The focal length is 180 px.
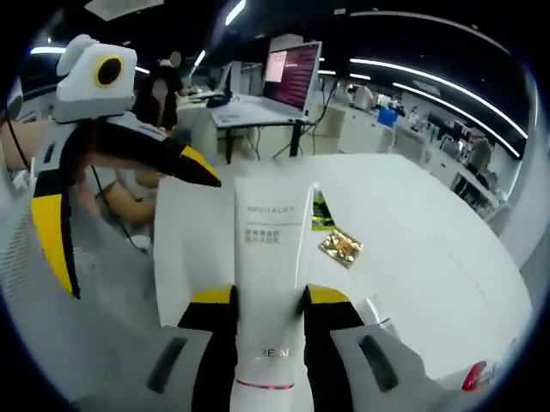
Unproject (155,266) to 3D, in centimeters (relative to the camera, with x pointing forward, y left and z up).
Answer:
(22.3, 17.4, -9.0)

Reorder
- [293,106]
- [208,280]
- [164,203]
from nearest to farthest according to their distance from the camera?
1. [208,280]
2. [164,203]
3. [293,106]

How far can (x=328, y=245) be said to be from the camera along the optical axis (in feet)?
0.951

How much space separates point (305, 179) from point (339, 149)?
2.783m

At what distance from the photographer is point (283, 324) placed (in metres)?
0.093

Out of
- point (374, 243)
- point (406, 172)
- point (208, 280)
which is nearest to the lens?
point (208, 280)

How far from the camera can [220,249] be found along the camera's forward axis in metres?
0.268

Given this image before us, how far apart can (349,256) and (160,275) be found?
0.296 metres

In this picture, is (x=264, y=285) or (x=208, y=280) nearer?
(x=264, y=285)

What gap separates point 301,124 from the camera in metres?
0.485

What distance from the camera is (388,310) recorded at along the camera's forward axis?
0.193m

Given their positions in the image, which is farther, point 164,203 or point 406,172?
point 406,172

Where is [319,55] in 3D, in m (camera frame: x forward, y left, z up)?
(0.359, -0.130, 0.417)

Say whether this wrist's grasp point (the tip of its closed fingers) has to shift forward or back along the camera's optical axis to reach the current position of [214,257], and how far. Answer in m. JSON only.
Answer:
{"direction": "forward", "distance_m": 0.127}

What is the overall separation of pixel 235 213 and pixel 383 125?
2681mm

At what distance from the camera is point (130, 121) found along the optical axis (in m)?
0.122

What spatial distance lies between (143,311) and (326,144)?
3349 mm

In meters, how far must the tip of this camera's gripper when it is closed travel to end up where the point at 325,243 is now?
0.184

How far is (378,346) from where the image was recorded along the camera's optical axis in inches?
1.68

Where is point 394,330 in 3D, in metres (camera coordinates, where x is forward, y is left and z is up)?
(0.144, -0.147, -0.149)

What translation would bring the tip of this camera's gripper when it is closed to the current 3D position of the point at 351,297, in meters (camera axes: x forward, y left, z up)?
(0.088, -0.099, -0.072)

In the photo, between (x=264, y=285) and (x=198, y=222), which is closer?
(x=264, y=285)

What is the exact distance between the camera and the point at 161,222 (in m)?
0.296

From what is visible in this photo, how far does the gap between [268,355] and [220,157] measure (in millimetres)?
1971

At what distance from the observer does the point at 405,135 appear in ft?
4.567

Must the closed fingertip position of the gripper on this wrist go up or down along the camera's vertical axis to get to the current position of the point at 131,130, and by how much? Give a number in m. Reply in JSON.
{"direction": "up", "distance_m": 0.125}

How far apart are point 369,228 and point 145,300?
0.406 metres
